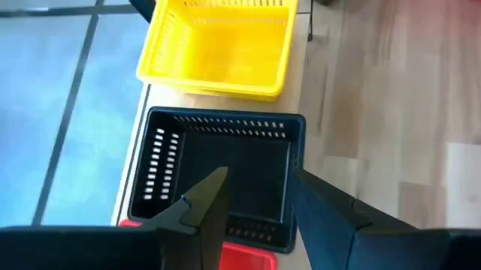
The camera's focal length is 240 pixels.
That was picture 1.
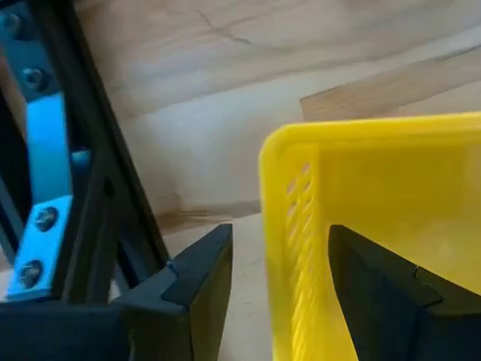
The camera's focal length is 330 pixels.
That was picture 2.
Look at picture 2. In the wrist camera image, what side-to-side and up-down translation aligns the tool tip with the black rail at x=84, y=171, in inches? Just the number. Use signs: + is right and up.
-3.1, +0.6
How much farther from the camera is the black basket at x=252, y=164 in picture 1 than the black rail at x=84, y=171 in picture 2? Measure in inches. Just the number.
6.8
